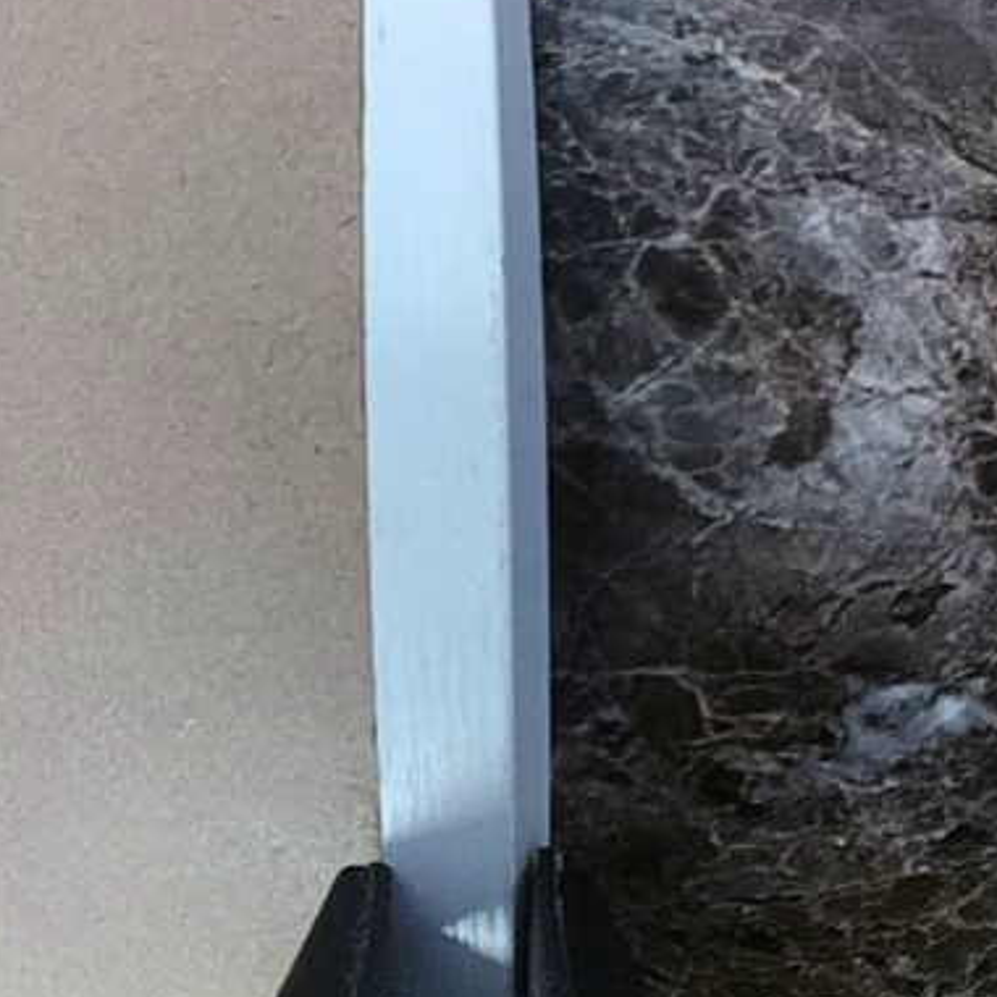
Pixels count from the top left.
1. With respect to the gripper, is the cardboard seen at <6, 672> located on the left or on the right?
left
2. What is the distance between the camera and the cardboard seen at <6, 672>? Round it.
12 centimeters
